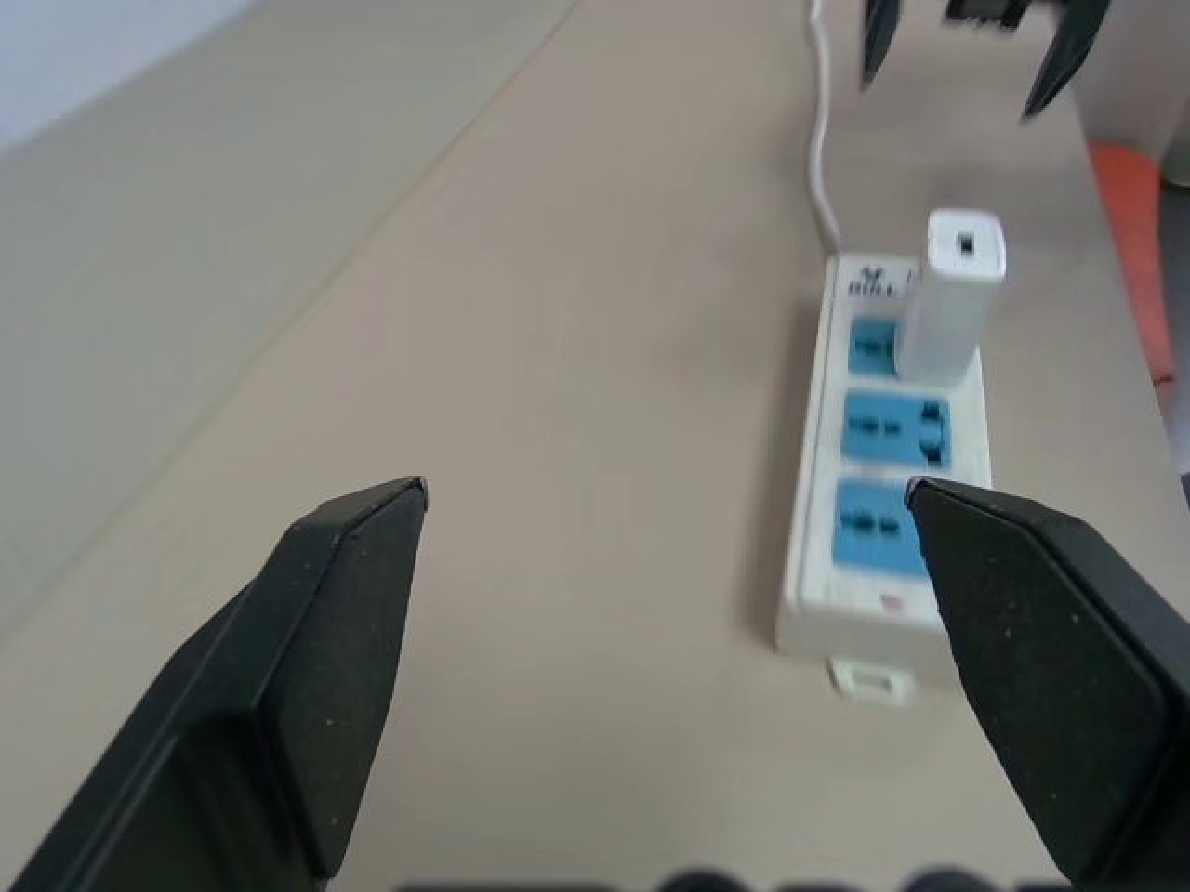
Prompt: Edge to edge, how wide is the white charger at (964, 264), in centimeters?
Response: 2 cm

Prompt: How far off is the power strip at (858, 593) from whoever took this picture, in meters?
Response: 0.21 m

